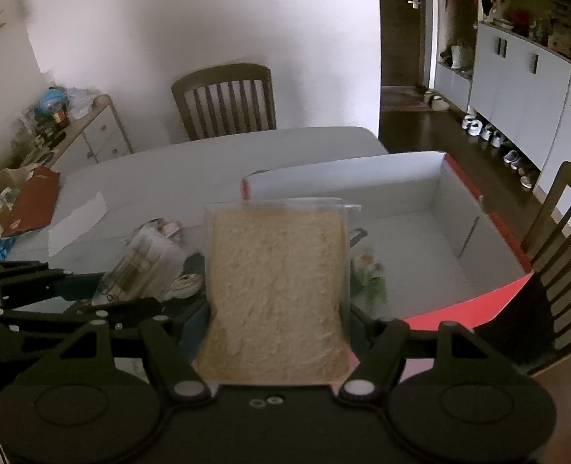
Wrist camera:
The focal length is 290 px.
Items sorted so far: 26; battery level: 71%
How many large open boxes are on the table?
One
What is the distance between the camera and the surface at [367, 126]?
approx. 134.5 cm
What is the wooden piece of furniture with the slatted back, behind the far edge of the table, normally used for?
Sitting on
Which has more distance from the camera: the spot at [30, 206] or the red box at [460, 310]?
the spot at [30, 206]
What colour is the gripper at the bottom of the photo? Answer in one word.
Black
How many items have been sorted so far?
26 items
